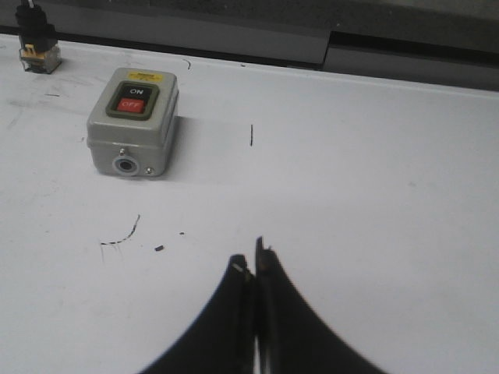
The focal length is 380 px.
Input: How far off is the grey switch box from whoever took this picture in cm?
Output: 29.6 cm
Input: The grey switch box width in cm?
Output: 7.1 cm
